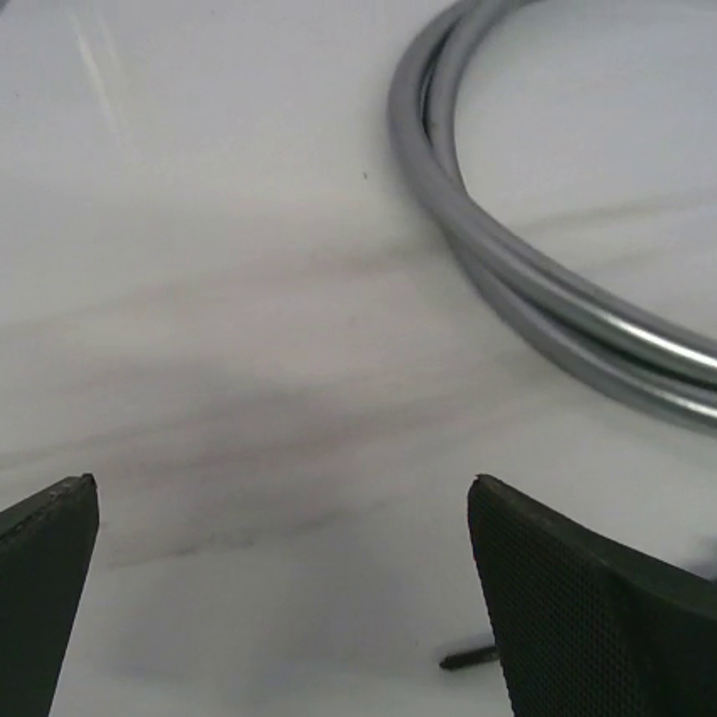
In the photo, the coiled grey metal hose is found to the right of the gripper.
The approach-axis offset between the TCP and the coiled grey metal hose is 6.2 centimetres.
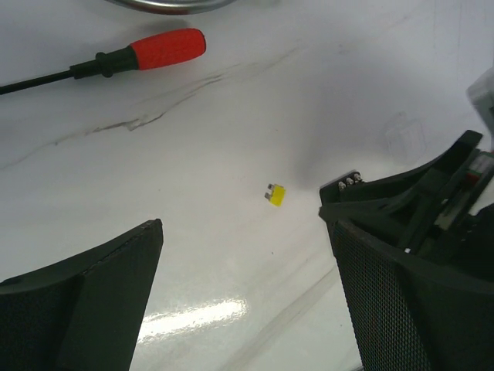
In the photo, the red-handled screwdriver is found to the left of the gripper.
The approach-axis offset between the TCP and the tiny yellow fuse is 10.1 centimetres.
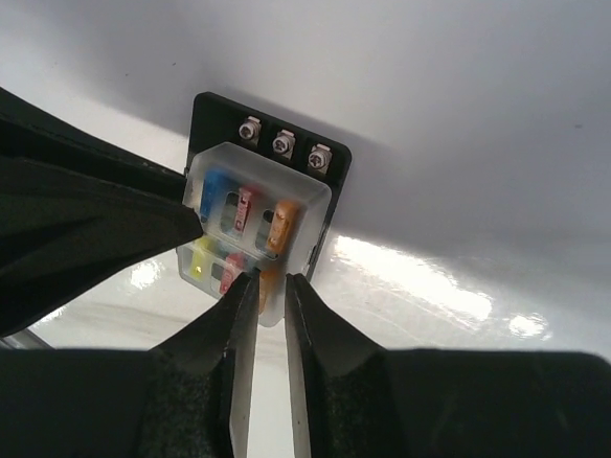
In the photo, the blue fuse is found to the left of the gripper.
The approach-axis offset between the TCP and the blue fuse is 2.9 centimetres.
